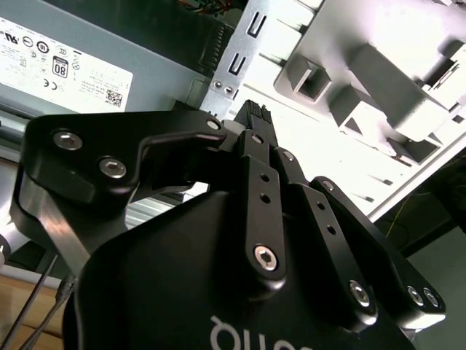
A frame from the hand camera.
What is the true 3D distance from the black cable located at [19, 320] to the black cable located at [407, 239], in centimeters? approx. 193.4cm
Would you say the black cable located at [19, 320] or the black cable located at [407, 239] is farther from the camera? the black cable located at [407, 239]
